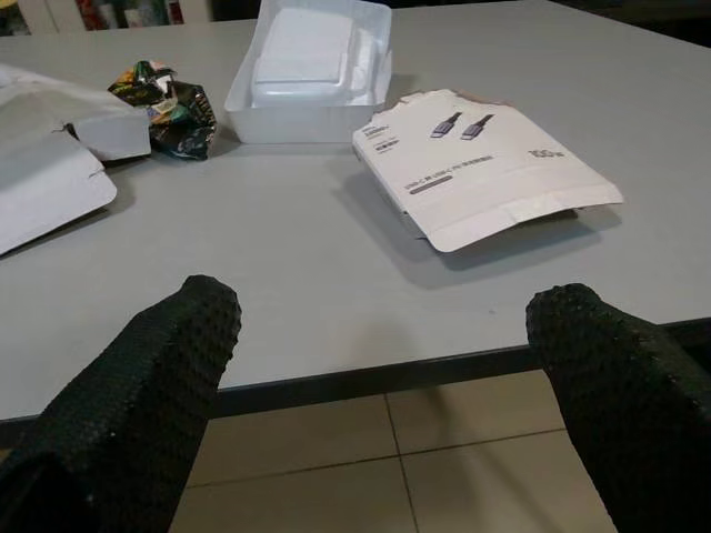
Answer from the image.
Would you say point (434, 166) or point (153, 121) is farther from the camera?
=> Point (153, 121) is farther.
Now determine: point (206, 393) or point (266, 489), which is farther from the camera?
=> Point (266, 489) is further away.
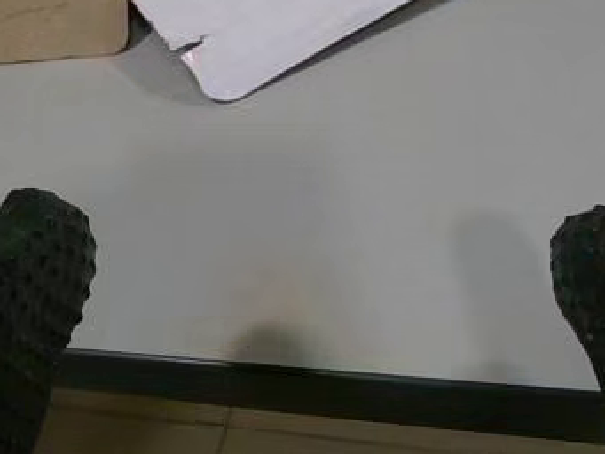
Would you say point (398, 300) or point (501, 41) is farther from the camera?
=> Point (501, 41) is farther.
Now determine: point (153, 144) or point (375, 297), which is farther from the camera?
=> Point (153, 144) is further away.
